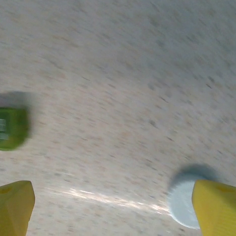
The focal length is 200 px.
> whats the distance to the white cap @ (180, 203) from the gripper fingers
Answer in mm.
96 mm
